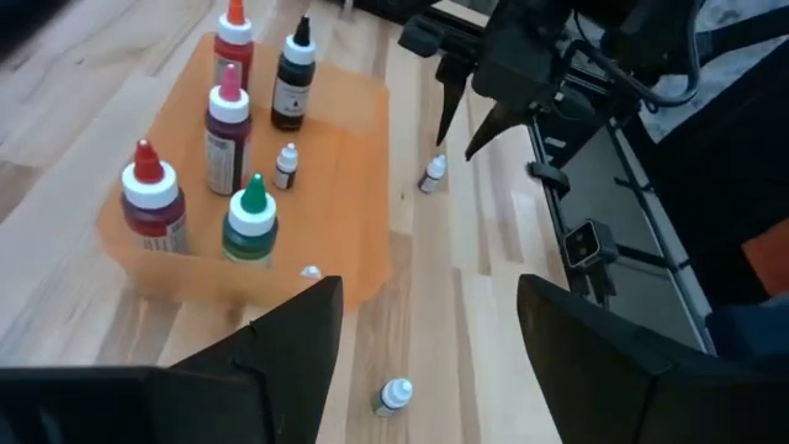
**If the photo were rotated 180 degrees, which side would the white cap near column 149, row 196 end up on, left or right?**
right

**Which way should the green-topped bottle near column 250, row 227 slide to reach the nearer side edge of the photo, right or left?**
left

**To move the green-topped bottle near column 250, row 227 toward the frame edge it is already nearest, should the wrist yaw left or right?**
right

**From the camera's perspective, if the gripper moves sideways to knock the white cap near column 149, row 196 aside, is the gripper side farthest from the white cap near column 149, row 196 its right or left?**
right

